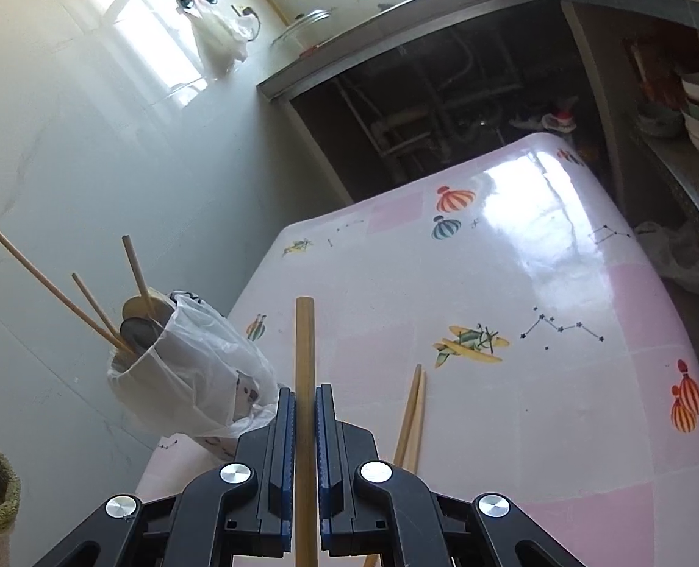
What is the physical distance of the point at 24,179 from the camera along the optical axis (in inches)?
20.02

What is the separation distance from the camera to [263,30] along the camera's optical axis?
1248mm

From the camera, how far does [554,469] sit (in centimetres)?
20.1

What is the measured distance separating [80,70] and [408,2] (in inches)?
35.17

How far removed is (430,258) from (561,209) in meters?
0.17

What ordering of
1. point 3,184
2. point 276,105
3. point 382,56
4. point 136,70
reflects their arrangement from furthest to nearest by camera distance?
point 276,105
point 382,56
point 136,70
point 3,184

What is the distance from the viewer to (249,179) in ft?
3.47

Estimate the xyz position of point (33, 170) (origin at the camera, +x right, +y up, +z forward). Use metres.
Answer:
(-0.623, 0.246, 0.527)

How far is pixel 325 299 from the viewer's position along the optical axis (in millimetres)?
502

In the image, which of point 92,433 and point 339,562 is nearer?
point 339,562

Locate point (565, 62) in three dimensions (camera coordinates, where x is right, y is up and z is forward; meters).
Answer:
(0.826, 0.833, 1.047)

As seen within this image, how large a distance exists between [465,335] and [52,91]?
0.93m

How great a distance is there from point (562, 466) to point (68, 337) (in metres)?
0.77

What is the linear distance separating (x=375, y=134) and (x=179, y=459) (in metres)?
1.62

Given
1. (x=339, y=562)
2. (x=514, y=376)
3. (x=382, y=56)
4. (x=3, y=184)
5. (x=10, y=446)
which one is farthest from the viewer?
(x=382, y=56)

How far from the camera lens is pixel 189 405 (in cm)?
26.9

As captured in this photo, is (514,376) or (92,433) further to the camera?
(92,433)

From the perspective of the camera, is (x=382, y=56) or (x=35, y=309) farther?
(x=382, y=56)

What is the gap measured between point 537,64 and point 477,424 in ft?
4.51

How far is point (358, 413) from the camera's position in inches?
12.94

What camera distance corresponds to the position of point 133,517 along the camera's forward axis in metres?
0.05

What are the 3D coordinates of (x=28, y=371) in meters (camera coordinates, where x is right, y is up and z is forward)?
(-0.572, -0.150, 0.475)

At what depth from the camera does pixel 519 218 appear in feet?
1.37
